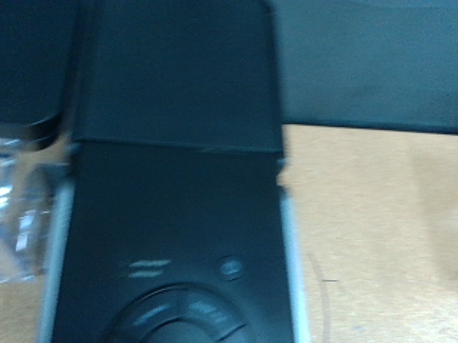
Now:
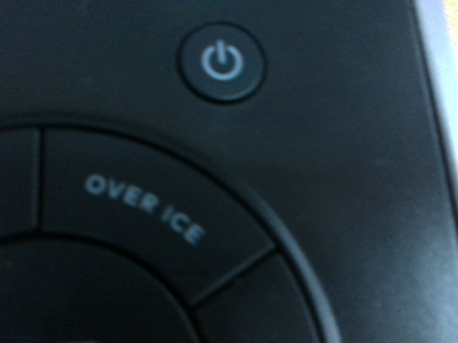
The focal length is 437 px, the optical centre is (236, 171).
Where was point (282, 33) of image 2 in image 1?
[244, 260]
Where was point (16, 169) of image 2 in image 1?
[172, 300]
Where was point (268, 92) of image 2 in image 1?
[239, 278]
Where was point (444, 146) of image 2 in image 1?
[289, 296]
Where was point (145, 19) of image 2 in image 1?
[205, 255]
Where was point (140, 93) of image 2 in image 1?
[204, 278]
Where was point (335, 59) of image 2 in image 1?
[259, 268]
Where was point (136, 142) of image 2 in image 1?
[203, 293]
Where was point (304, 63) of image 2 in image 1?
[249, 269]
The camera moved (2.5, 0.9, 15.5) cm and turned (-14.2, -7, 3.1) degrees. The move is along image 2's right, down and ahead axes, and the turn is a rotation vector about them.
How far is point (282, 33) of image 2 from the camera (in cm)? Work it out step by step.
In image 1: (244, 260)
Lens distortion: small
With the camera's turn undone = (244, 260) rotated by (14.2, 7, -3.1) degrees = (299, 149)
Disparity in y = 149 - 33 = 116 px
Pixels from centre = 149 - 171 = -22 px
Depth = (focal length · move down - pixels from centre · move ahead) / disparity = (437 · 0.9 - (-22) · 15.5) / 116 = (393.3 - (-341)) / 116 = 734.3 / 116 = 6.3 cm
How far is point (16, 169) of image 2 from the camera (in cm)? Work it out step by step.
In image 1: (172, 300)
Lens distortion: small
With the camera's turn undone = (172, 300) rotated by (14.2, 7, -3.1) degrees = (231, 189)
Disparity in x = 231 - 16 = 215 px
Pixels from centre = 231 - 236 = -5 px
Depth = (focal length · move right - pixels from centre · move ahead) / disparity = (437 · 2.5 - (-5) · 15.5) / 215 = (1092.5 - (-77.5)) / 215 = 1170 / 215 = 5.4 cm
